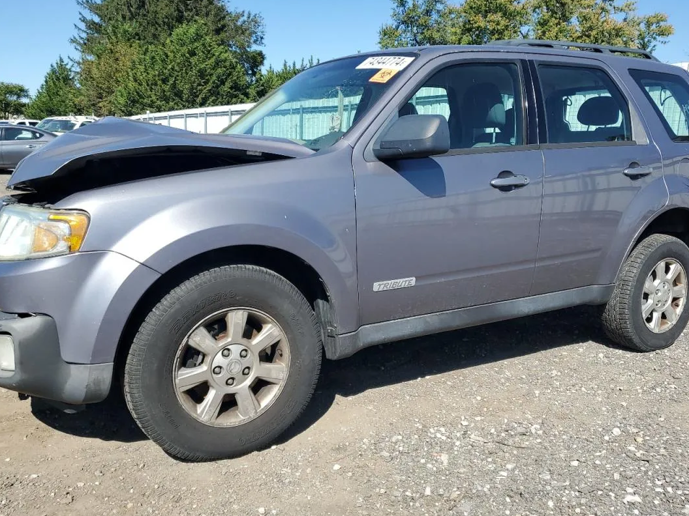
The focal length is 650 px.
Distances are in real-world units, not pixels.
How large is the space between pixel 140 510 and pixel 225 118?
20.0 meters

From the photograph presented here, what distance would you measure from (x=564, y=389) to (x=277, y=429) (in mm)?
1825

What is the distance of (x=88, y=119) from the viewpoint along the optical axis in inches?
1110

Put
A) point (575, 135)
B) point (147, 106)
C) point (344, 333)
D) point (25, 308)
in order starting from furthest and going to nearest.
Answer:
point (147, 106) > point (575, 135) > point (344, 333) > point (25, 308)

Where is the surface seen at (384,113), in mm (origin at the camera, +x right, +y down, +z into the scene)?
(201, -727, 3256)

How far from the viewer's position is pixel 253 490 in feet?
9.14

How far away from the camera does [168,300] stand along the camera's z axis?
107 inches

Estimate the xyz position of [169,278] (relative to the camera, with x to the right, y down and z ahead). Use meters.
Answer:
(-0.76, 0.09, 2.84)

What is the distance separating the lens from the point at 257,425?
118 inches

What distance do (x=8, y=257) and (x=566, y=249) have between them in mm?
2933

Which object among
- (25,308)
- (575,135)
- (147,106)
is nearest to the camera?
(25,308)

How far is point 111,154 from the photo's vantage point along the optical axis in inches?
107

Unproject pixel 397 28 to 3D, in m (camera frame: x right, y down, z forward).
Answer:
(4.90, -21.18, 59.95)

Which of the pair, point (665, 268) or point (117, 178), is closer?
point (117, 178)

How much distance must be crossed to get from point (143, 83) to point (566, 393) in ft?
125

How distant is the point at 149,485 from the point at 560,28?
143 feet

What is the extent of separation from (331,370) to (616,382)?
5.81 feet

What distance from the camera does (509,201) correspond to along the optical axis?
3541 mm

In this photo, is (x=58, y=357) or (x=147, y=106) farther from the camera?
(x=147, y=106)

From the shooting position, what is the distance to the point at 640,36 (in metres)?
42.9

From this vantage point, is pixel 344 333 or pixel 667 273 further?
pixel 667 273

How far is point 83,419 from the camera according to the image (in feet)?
11.2

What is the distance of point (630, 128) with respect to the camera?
13.6 feet
